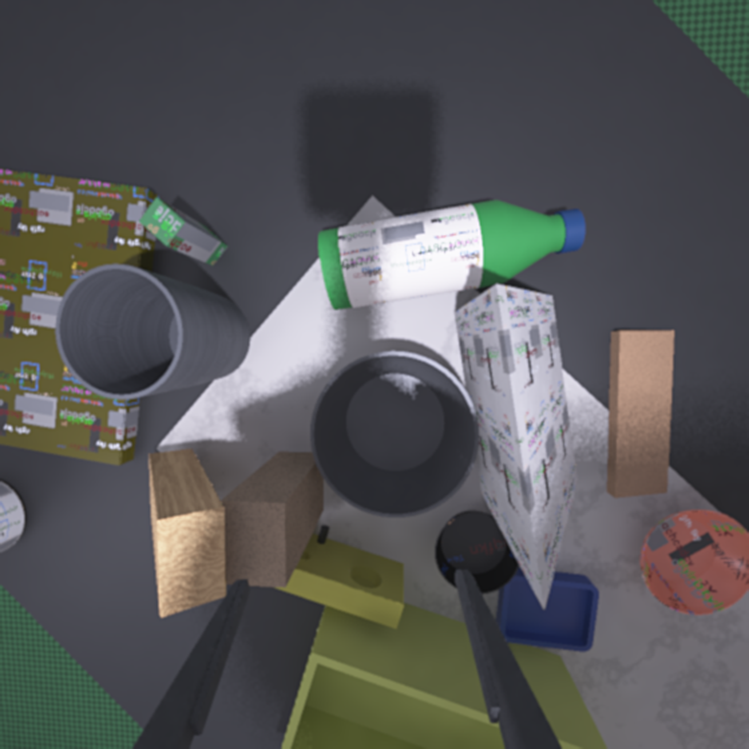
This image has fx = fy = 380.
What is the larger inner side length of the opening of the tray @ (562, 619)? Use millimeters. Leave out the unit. 68
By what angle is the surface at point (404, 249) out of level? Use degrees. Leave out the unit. 1
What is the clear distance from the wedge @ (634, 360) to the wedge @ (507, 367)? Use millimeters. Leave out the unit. 24
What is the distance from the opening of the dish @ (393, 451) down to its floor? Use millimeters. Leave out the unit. 49
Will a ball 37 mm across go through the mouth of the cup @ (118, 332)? Yes
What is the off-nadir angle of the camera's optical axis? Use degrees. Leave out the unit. 6
